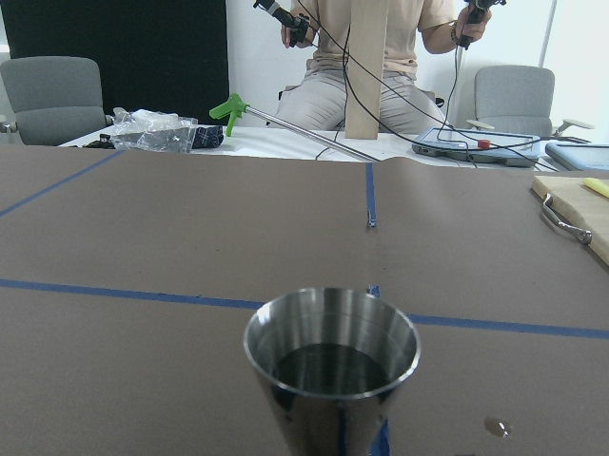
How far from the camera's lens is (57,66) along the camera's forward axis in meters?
2.152

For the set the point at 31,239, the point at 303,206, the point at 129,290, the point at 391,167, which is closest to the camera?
the point at 129,290

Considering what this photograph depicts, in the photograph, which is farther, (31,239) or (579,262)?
(31,239)

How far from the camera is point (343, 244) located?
1.416ft

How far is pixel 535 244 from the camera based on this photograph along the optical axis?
1.434 feet

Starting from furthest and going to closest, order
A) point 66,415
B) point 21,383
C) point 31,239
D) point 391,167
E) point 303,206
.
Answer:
point 391,167
point 303,206
point 31,239
point 21,383
point 66,415

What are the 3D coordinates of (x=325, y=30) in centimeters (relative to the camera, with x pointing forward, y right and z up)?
(157.4, 7.4, 71.2)

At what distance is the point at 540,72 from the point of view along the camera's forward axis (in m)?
2.256

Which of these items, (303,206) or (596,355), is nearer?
(596,355)

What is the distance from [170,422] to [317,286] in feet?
0.524

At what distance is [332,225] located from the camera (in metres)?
0.471

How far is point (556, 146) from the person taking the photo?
3.616ft

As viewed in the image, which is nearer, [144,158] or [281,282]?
[281,282]

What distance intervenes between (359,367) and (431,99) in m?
1.568

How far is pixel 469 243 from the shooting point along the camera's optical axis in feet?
1.428

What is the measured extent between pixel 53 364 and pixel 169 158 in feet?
1.531

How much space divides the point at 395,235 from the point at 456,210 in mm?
108

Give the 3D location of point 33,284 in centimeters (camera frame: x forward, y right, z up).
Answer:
(35.7, -22.0, -4.4)

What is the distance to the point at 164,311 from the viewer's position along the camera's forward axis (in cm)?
32.8

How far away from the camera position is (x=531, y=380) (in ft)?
0.878

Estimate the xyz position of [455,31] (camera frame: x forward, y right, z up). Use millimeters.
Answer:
(1257, 427, 566)

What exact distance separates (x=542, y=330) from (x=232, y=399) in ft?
0.722

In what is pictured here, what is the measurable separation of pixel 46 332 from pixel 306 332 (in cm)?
24.5
